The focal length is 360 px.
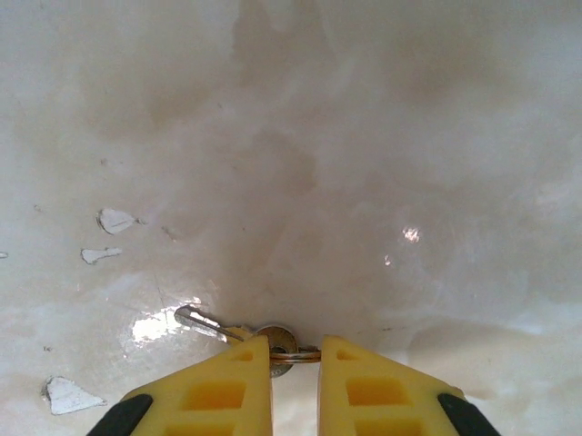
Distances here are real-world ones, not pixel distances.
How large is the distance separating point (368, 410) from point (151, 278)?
60 millimetres

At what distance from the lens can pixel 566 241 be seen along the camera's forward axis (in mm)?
89

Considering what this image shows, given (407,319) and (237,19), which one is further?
(407,319)

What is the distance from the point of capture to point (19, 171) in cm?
8.3

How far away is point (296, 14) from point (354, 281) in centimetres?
6.3

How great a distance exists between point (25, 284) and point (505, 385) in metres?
0.134

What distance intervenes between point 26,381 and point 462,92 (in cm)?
13.6

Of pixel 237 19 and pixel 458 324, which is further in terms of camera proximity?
pixel 458 324

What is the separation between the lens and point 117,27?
74 millimetres

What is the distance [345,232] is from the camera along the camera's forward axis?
3.47 inches

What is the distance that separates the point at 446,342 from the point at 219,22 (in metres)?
0.097

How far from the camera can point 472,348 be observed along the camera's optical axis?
3.86 inches

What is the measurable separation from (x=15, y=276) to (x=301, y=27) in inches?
3.64

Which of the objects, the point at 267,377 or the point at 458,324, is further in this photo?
the point at 458,324

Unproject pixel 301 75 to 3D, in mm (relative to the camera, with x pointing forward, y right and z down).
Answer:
(78, 2, -32)

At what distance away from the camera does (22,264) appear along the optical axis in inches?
3.53

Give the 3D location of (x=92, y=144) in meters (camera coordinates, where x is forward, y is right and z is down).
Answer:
(0.081, -0.046, -0.018)

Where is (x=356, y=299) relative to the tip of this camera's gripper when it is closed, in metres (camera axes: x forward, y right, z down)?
(0.000, 0.017, -0.015)

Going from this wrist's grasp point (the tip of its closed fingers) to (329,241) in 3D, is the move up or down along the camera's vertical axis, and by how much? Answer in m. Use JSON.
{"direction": "up", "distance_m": 0.031}

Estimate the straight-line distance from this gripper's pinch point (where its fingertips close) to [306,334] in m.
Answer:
0.007

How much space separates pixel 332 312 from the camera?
95 mm

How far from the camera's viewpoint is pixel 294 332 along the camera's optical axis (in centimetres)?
9.6

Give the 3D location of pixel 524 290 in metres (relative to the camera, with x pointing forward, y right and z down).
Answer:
(0.093, 0.061, 0.018)

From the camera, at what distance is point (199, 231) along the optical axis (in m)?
0.087

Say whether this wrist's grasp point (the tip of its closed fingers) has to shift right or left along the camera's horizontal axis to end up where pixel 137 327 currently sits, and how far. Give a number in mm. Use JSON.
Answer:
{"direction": "left", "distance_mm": 42}
